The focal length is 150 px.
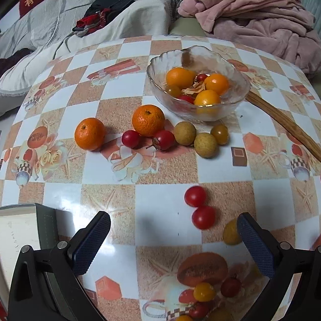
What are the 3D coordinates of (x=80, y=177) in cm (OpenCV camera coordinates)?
(-9.6, 2.0, 16.4)

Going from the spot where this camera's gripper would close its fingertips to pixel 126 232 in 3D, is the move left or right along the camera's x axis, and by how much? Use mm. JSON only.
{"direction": "left", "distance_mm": 46}

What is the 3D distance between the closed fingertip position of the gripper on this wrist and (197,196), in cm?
2.6

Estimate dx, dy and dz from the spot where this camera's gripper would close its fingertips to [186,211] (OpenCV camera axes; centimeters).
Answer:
(1.6, 1.0, 1.7)

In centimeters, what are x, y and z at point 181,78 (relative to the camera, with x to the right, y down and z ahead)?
(2.5, -10.8, 17.9)

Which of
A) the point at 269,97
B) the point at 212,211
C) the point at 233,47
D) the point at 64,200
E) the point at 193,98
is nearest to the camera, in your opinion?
the point at 212,211

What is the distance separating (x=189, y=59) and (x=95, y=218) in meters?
0.241

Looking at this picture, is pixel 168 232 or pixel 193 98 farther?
pixel 193 98

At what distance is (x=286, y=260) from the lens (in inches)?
1.63

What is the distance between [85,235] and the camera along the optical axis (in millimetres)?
74

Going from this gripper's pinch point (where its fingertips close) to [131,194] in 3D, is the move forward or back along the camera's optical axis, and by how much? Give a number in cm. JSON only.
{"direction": "forward", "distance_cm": 2.7}

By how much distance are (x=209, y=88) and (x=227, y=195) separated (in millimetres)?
137

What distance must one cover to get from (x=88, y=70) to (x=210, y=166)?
0.294 m

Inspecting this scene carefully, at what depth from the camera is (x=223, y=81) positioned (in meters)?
0.171

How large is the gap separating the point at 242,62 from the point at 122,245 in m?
0.383

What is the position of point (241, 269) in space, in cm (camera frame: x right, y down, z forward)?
(8.6, 11.7, 11.5)

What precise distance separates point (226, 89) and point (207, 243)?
0.191 meters

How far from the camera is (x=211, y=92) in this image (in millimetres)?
160

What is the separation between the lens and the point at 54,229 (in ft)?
0.436

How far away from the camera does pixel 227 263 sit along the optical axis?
120mm

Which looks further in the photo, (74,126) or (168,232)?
(74,126)

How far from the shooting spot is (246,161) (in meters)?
0.163

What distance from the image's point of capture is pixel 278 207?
13.8cm

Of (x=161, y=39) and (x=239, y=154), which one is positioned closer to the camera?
(x=239, y=154)

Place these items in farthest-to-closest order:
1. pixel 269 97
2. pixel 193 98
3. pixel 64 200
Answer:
pixel 269 97
pixel 193 98
pixel 64 200

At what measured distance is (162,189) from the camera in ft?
0.510

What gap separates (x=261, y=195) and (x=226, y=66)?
184 millimetres
